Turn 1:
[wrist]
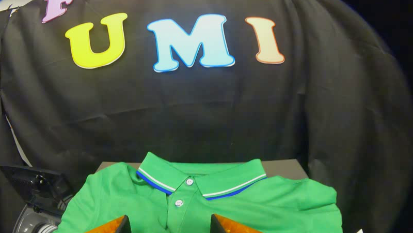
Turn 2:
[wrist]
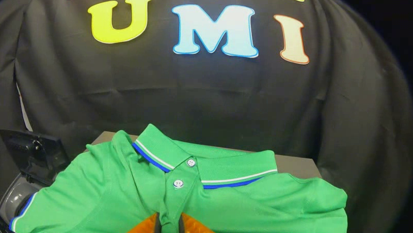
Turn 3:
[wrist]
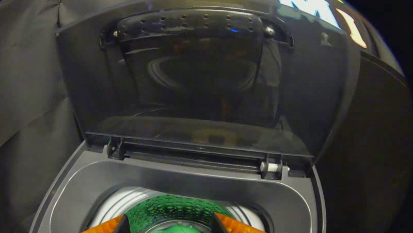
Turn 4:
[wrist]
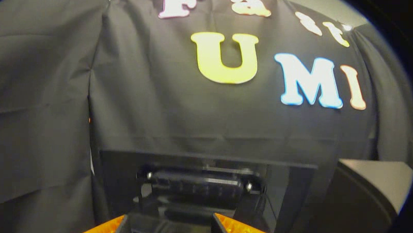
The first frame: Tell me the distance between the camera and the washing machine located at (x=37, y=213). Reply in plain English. Maybe 10.1 inches.
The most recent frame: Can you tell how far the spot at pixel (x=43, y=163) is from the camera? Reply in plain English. It's 14.8 inches away.
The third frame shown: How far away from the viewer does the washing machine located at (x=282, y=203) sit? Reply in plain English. It's roughly 7.5 inches from the lens.
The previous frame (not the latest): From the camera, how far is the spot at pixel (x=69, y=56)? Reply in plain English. 6.3 inches or so.
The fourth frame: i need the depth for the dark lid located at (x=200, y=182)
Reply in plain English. Somewhere near 8.5 inches.
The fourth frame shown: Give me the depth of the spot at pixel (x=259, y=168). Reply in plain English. Depth: 8.6 inches.
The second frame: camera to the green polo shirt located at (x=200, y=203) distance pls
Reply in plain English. 5.7 inches, roughly.
